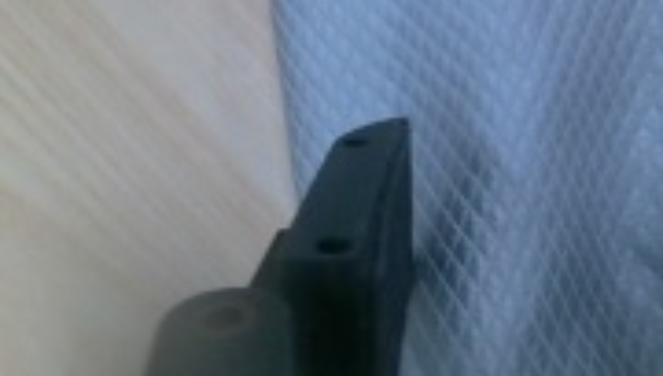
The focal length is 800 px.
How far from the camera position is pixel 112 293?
13.8 cm

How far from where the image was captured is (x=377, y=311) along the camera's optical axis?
7.5 cm

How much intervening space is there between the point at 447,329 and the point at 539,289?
0.01 metres

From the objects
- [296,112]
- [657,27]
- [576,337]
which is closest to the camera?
[576,337]

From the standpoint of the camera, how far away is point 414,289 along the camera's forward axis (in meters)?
0.10

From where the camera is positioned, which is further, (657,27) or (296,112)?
(296,112)

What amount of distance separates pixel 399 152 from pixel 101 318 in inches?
2.64

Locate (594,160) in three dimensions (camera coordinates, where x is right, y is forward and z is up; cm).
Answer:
(3.4, 9.9, 0.3)

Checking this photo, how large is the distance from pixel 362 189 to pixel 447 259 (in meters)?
0.02

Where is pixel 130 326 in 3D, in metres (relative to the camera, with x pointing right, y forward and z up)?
(-0.030, 0.136, -0.021)

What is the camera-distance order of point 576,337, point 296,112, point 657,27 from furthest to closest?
point 296,112, point 657,27, point 576,337

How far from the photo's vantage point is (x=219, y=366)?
6.4 cm

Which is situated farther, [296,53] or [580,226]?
[296,53]

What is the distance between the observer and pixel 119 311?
137 millimetres

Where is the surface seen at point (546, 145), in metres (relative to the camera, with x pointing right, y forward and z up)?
(0.028, 0.100, 0.005)

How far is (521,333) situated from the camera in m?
0.10

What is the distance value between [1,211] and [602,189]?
0.333 ft

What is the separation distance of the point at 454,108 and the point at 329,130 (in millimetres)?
22

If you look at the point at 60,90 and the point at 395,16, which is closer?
the point at 395,16

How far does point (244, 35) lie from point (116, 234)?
0.131 feet

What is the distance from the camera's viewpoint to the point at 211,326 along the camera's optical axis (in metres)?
0.07

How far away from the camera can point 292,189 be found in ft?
0.44

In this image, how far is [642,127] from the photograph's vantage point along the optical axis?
0.10 m
